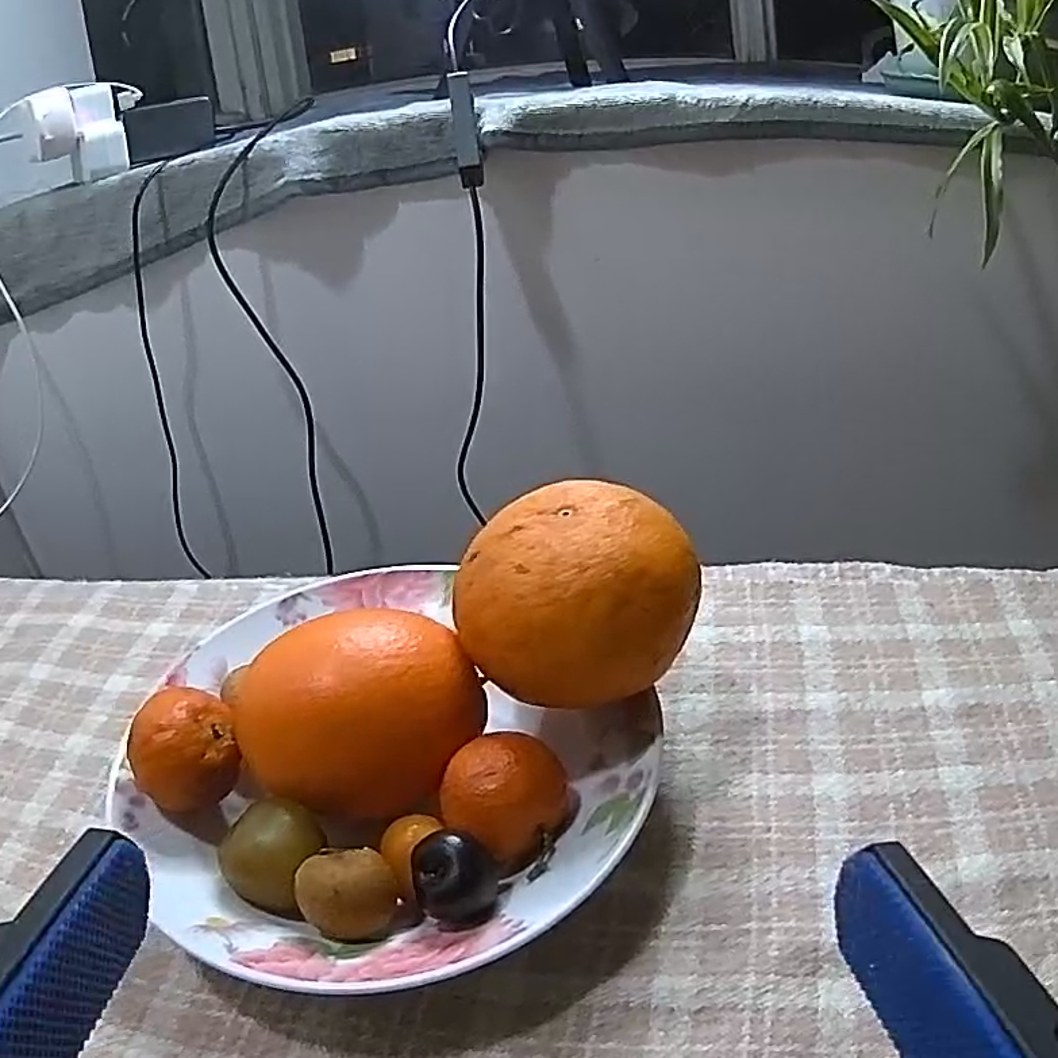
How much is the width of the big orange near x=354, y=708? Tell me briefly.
In reality, the big orange near x=354, y=708 is 7.4 centimetres wide.

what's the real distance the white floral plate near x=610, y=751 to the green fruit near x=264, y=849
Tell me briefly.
From the white floral plate near x=610, y=751 to the green fruit near x=264, y=849 it is 10.6 centimetres.

